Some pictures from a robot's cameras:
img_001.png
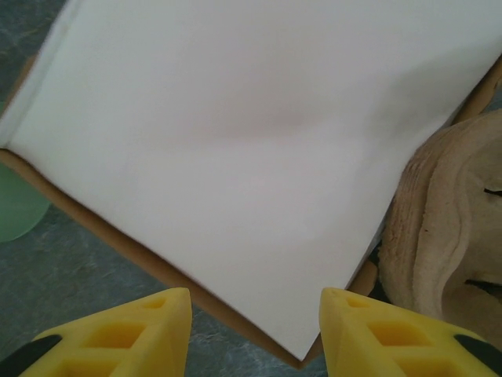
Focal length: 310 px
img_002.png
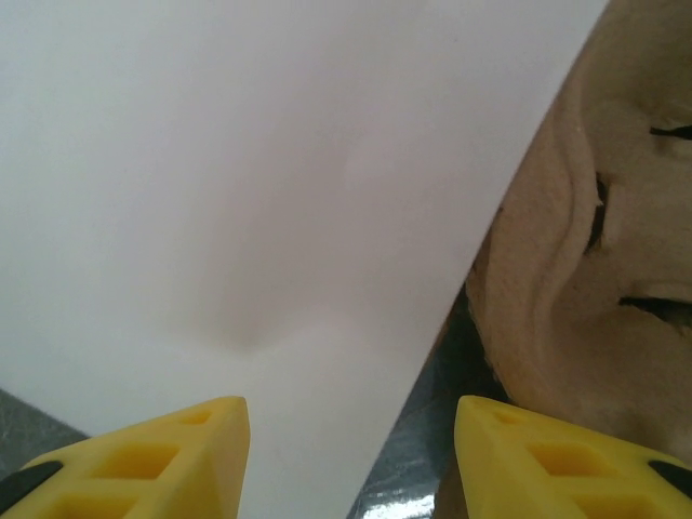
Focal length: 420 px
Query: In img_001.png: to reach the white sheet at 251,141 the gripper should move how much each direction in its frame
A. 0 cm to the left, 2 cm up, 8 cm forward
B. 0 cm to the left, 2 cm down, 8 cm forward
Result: A
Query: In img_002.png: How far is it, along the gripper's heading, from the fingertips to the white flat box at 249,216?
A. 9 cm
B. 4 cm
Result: B
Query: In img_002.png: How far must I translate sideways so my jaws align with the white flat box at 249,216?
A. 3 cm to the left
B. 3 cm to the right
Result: A
